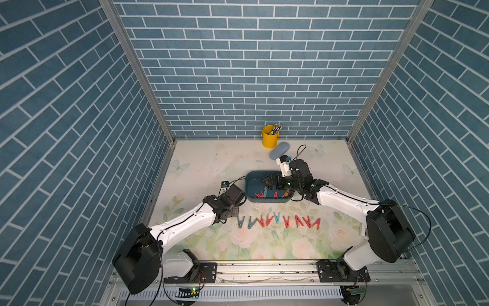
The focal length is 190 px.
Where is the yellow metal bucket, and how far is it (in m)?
(270, 141), 1.170 m
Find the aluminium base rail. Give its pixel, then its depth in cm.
(294, 274), 76.6 cm
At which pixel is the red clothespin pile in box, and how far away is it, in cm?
(276, 194), 96.1 cm
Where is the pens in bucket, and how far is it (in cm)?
(277, 127), 105.7 cm
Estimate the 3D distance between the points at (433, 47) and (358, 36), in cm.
26.4
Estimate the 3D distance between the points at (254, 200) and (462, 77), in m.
0.886
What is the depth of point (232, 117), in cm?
113.8
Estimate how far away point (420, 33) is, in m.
0.762
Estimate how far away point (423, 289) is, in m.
0.737
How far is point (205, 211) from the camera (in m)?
0.554
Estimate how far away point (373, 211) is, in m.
0.479
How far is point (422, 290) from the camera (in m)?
0.734
